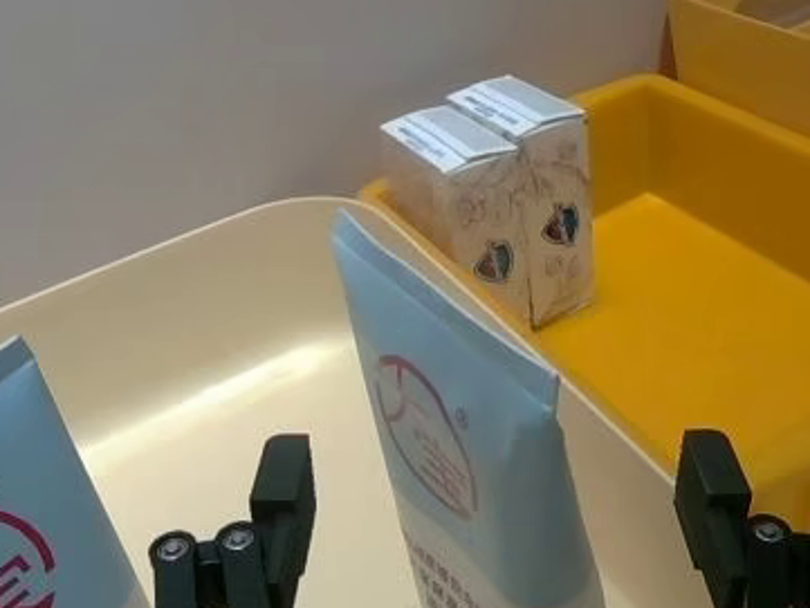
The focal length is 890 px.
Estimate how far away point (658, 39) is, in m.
0.476
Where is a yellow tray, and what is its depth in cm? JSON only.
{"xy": [799, 301], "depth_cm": 41.0}
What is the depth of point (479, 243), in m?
0.375
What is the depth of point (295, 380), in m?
0.424
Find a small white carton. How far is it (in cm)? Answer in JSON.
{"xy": [526, 115], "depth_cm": 37.3}
